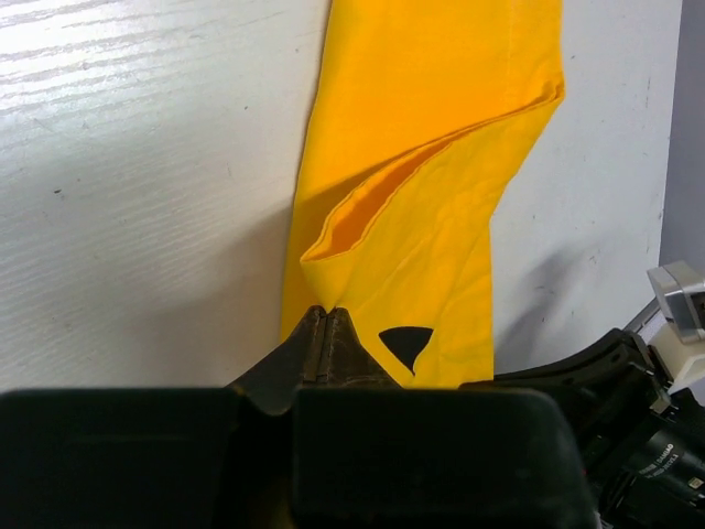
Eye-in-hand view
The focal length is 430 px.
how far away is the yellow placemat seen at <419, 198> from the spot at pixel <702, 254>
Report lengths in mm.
479

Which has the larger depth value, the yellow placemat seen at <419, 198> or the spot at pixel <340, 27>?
yellow placemat seen at <419, 198>

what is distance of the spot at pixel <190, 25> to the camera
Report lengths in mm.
168

